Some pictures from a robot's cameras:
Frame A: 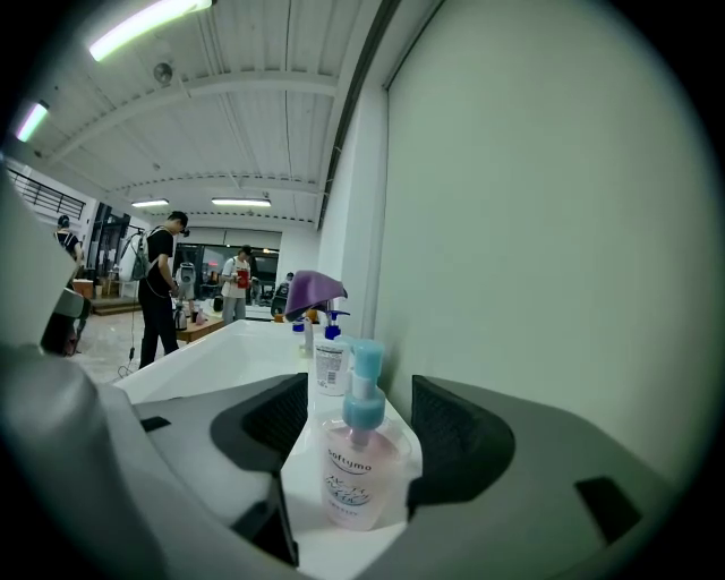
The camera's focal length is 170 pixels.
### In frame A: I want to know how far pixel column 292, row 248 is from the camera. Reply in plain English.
It's roughly 439.2cm from the lens.

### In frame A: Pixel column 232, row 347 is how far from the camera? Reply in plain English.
It's 57.9cm away.

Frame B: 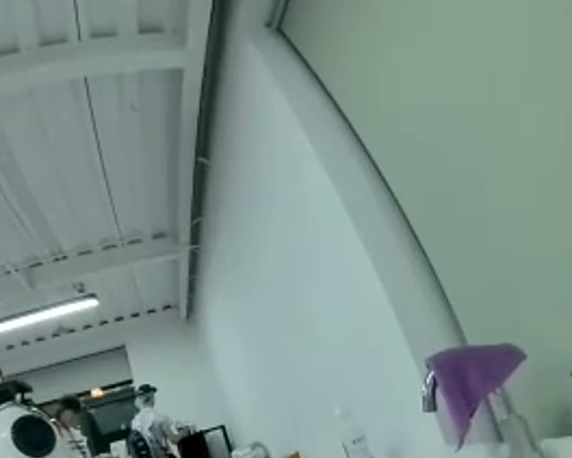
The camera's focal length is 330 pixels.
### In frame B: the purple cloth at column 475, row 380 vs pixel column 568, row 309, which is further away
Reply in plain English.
The more distant is pixel column 568, row 309.

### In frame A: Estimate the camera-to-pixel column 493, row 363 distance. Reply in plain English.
Maybe 25.2cm.

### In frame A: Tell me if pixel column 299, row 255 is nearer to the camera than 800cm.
yes

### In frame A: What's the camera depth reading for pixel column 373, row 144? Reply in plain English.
The depth is 78.3cm.

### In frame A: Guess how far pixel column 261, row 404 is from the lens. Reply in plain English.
About 5.3cm from the camera.

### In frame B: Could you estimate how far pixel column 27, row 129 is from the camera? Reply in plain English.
Its depth is about 166.6cm.

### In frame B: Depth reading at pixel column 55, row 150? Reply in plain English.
Its depth is about 187.2cm.

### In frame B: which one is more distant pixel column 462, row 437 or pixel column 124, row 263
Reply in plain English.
Pixel column 124, row 263 sits farther back.

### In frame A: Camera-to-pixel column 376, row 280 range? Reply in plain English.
Depth: 78.9cm.

